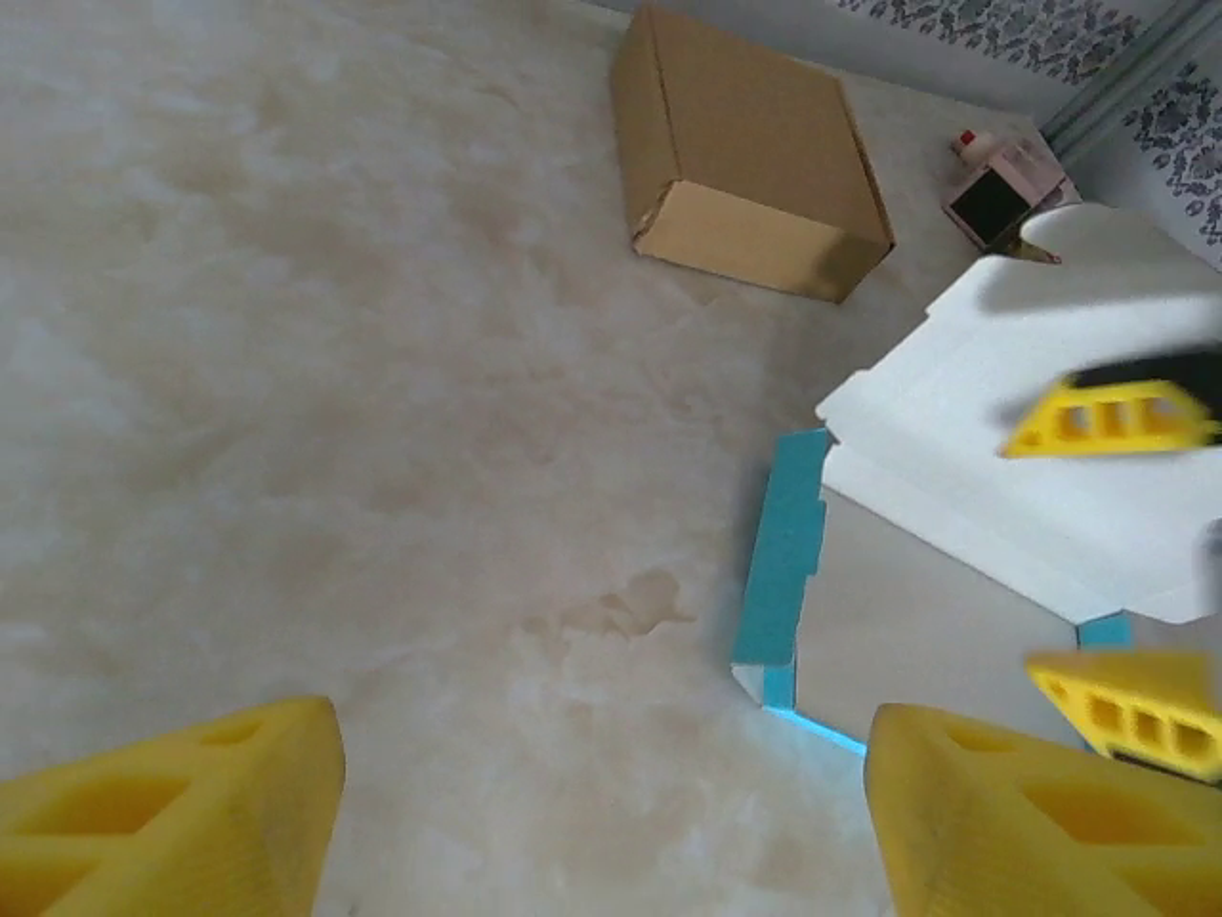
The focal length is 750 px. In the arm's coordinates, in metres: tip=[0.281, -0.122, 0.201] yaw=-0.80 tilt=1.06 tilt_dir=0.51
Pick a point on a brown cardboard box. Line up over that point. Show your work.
Brown cardboard box: at (749, 180)
Going straight down, the gripper lands at: (356, 845)
Error right in the picture ≈ 0.144 m
Error up in the picture ≈ 0.325 m
Picture right, in the arm's axes = (cos(yaw), sin(yaw)) = (cos(-0.80), sin(-0.80)) = (0.697, -0.717)
Picture up, in the arm's axes = (-sin(yaw), cos(yaw)) = (0.717, 0.697)
Move = error right · picture right + error up · picture up = 0.144 · (0.697, -0.717) + 0.325 · (0.717, 0.697) = (0.333, 0.123) m
New position = tip + move = (0.281, -0.122) + (0.333, 0.123) = (0.614, 0.001) m
Length of the move = √(0.333² + 0.123²) = 0.355 m
Lined up before the move (within 0.02 m)? 0.355 ≥ 0.02, so no
